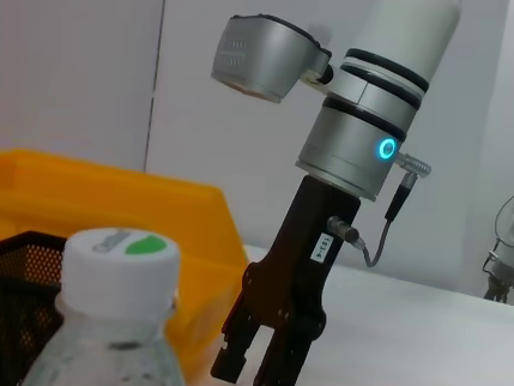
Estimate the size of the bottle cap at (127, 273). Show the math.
Physical size ≈ 3.0 cm
Endpoints: (63, 269), (178, 277)
Size in pixels = √((178 − 63)² + (277 − 269)²) = 115 px
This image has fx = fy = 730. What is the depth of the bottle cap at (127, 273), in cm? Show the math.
Depth = focal length × physical size / size in pixels = 730 × 3.0 / 115 = 19.0 cm
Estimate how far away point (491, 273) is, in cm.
188.0
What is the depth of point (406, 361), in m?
0.576
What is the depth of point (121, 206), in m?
0.569
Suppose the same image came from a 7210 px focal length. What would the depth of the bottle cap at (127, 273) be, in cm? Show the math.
Depth = focal length × physical size / size in pixels = 7210 × 3.0 / 115 = 188.1 cm
